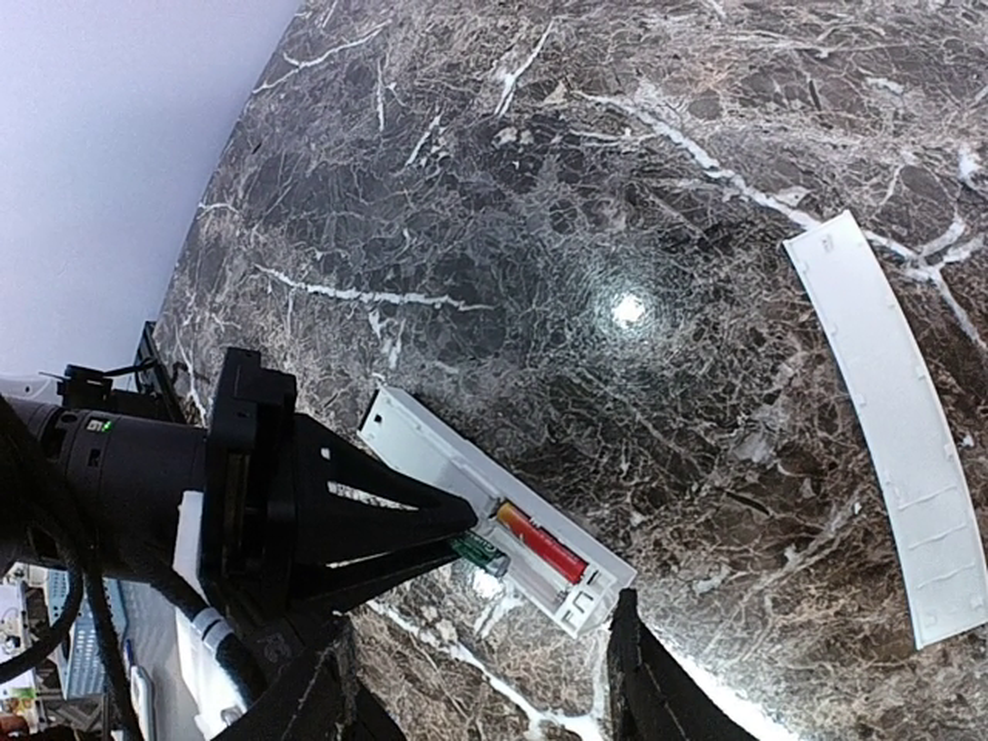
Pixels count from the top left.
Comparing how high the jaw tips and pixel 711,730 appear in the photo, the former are higher.
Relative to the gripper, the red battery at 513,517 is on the right.
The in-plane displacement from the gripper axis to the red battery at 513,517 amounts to 0.01 metres to the right and 0.05 metres down.
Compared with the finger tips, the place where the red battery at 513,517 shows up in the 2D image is higher.
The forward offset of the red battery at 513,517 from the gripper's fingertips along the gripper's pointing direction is 0.09 metres.
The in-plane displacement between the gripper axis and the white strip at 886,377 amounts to 0.13 metres to the right and 0.03 metres up.
